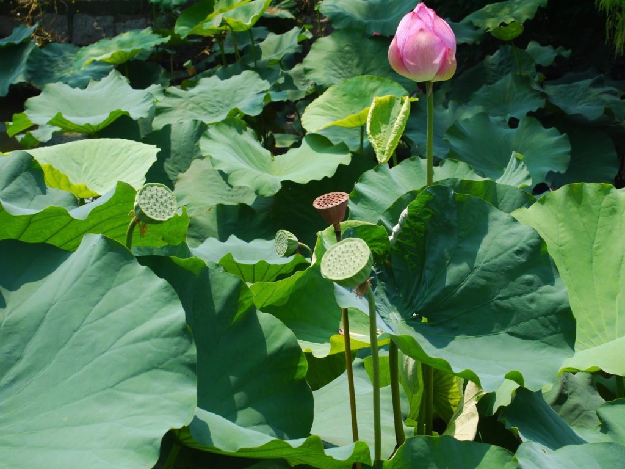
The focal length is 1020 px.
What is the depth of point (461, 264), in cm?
206.7
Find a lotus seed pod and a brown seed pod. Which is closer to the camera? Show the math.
Lotus seed pod: pixel (348, 262), depth ≈ 168.1 cm
Brown seed pod: pixel (332, 206), depth ≈ 209.4 cm
Comparison: 168.1 < 209.4
Closer: lotus seed pod
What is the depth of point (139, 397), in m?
1.72
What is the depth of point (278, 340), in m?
1.99
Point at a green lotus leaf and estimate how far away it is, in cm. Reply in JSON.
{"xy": [474, 292], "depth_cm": 204.9}
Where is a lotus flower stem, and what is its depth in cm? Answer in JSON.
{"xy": [375, 379], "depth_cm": 179.1}
